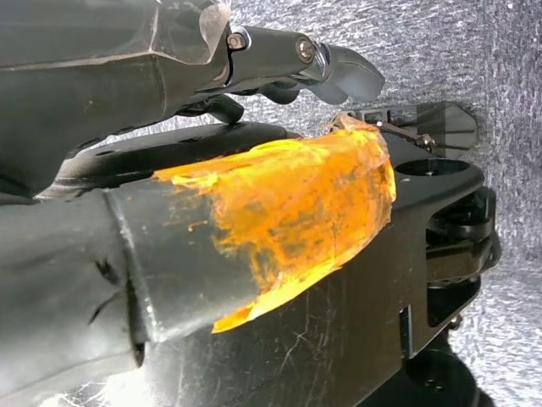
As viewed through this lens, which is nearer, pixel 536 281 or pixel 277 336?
pixel 277 336

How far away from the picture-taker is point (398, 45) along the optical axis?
19.72 inches

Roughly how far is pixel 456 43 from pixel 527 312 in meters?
0.407

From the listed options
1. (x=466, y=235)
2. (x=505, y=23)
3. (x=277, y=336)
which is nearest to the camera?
(x=277, y=336)

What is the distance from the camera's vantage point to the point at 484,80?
1.518 ft

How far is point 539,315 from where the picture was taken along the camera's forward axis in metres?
0.529

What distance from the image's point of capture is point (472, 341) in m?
0.600

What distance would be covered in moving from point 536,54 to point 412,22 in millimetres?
154

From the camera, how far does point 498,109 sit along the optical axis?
0.465 meters

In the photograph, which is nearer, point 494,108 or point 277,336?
point 277,336

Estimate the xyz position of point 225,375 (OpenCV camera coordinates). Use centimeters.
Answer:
(-1.5, 5.7, 12.1)

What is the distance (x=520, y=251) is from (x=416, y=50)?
32.1 centimetres

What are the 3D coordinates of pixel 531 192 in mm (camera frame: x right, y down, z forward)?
(351, -14, 479)

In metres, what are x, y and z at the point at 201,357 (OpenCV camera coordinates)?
(-0.022, 0.049, 0.117)

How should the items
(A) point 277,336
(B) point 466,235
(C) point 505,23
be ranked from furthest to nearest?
1. (C) point 505,23
2. (B) point 466,235
3. (A) point 277,336

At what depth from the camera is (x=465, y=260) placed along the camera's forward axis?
0.590ft

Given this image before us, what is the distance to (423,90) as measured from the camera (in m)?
0.504

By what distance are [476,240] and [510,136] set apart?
0.366 m

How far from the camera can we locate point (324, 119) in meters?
0.599

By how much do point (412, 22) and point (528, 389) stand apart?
60.5 centimetres

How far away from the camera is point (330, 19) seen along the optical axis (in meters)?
0.538

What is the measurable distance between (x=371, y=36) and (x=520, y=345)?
52.8cm
